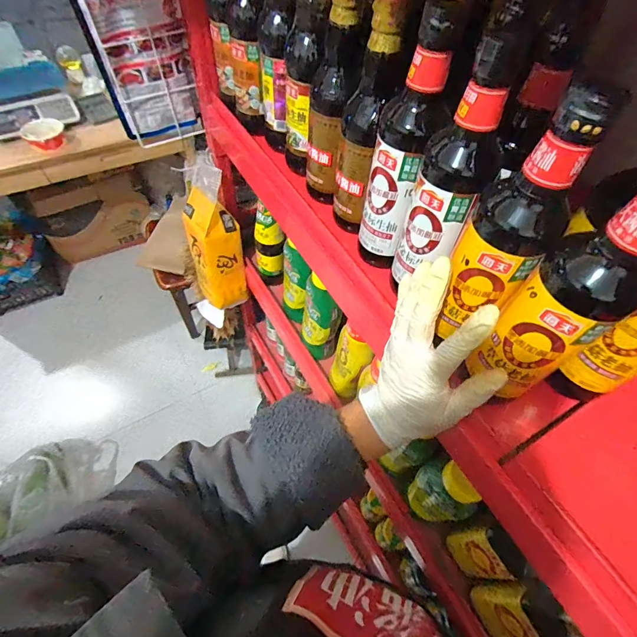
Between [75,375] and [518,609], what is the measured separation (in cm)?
195.7

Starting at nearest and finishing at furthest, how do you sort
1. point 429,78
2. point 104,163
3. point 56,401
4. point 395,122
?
point 429,78 → point 395,122 → point 104,163 → point 56,401

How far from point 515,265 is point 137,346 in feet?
6.551

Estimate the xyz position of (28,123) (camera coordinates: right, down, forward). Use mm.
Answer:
(-1154, -776, 1473)

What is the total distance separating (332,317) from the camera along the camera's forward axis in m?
0.661

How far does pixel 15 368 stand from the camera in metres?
1.724

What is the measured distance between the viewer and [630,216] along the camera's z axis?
202mm

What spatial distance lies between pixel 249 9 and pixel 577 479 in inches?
25.73

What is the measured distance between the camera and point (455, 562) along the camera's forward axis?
0.577 metres

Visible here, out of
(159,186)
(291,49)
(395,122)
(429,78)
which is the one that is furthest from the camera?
(159,186)

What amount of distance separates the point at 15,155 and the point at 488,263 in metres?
1.927

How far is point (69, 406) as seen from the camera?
172.1 cm

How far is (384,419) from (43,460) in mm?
1366

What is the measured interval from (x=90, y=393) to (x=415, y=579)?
1622mm

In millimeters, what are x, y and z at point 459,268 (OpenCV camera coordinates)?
(117, -41, 307)

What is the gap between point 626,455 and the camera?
336 millimetres

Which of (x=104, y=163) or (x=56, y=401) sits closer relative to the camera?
(x=104, y=163)

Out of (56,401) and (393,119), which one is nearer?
(393,119)

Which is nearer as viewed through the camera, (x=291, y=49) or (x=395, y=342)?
(x=395, y=342)

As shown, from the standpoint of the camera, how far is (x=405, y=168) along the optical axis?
0.344 meters

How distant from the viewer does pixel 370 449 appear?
362 mm

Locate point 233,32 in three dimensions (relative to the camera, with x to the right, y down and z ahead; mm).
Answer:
(-114, -387, 500)

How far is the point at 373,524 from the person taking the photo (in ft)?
2.996
